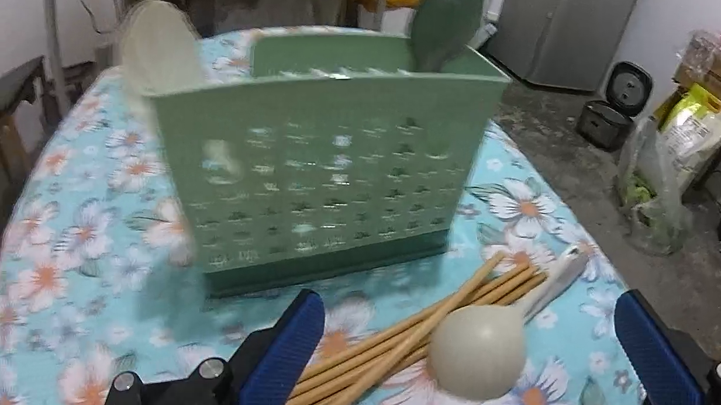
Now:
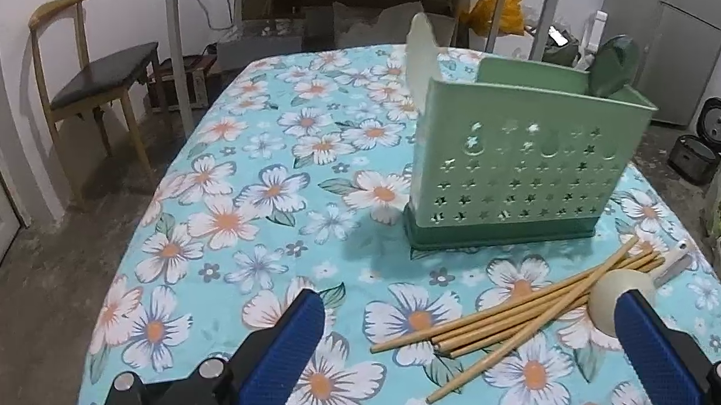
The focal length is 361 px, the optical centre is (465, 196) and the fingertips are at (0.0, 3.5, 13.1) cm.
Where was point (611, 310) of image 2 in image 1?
[457, 366]
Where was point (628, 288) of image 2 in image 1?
[484, 333]
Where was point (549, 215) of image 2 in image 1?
[371, 238]
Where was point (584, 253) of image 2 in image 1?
[427, 282]
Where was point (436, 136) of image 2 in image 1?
[172, 166]
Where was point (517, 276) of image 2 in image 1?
[331, 325]
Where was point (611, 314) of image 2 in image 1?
[458, 371]
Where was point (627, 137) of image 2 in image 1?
[466, 125]
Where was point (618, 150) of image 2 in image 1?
[452, 144]
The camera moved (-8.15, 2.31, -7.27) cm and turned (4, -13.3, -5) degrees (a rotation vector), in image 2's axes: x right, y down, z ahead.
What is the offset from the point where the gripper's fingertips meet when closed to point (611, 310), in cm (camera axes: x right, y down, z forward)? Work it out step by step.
In image 1: (457, 366)
Lens distortion: large, but it has little effect on this depth
With the camera's turn undone = (457, 366) rotated by (-4, 13.3, 5) degrees = (526, 404)
Parallax in y = 404 - 310 = 94 px
Pixels from centre = 404 - 196 = 208 px
Depth = (focal length · move down - pixels from centre · move ahead) / parallax = (361 · 2.31 - 208 · (-7.27)) / 94 = (833.91 - (-1512.16)) / 94 = 2346.07 / 94 = 25.0 cm
Right of the camera ≈ 11.1 cm
Down from the camera ≈ 8.6 cm
Offset = (right, down, depth) - fingertips = (11.1, 8.6, 25.0) - (0.0, 3.5, 13.1) = (11.1, 5.1, 11.9) cm
Between the fingers? no
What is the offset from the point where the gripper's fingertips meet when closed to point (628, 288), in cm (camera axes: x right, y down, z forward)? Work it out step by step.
In image 1: (484, 333)
Lens distortion: large, but it has little effect on this depth
With the camera's turn undone = (484, 333) rotated by (-4, 13.3, 5) degrees = (558, 374)
Parallax in y = 374 - 288 = 86 px
Pixels from centre = 374 - 196 = 178 px
Depth = (focal length · move down - pixels from centre · move ahead) / parallax = (361 · 2.31 - 178 · (-7.27)) / 86 = (833.91 - (-1294.06)) / 86 = 2127.97 / 86 = 24.7 cm
Right of the camera ≈ 12.4 cm
Down from the camera ≈ 6.9 cm
Offset = (right, down, depth) - fingertips = (12.4, 6.9, 24.7) - (0.0, 3.5, 13.1) = (12.4, 3.4, 11.6) cm
Between the fingers? no
